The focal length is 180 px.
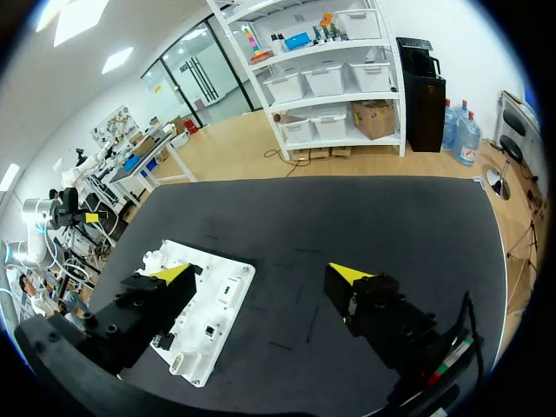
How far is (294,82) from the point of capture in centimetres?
113.3

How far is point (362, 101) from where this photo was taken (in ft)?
3.697

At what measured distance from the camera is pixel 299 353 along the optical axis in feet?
0.606

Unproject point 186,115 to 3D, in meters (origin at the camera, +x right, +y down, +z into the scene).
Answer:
(-1.740, -1.864, 3.317)

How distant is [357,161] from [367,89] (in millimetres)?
602

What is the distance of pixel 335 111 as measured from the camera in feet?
4.214

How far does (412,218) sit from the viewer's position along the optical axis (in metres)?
0.240

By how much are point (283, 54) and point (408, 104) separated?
40.09 inches

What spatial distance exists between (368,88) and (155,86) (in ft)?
13.005

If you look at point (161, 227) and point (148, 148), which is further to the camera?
point (148, 148)

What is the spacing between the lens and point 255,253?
1.071 ft

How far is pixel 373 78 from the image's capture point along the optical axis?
83.8 centimetres

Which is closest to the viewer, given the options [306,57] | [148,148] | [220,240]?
[220,240]

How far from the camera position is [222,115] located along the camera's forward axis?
126.68 inches

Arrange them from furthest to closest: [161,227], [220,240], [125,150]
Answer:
[125,150] → [161,227] → [220,240]

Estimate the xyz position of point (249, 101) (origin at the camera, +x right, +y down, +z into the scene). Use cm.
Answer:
(-32.0, -177.4, 282.9)

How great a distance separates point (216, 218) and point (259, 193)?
4.72 inches

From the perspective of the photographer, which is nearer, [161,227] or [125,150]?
[161,227]

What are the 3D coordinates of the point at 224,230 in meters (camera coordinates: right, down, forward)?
(-0.096, 0.060, 0.396)

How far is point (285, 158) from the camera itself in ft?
5.624

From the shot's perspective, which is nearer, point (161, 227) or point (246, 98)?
point (161, 227)

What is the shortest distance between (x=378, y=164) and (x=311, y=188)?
1.200 meters

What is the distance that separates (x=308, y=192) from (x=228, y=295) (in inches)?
9.92
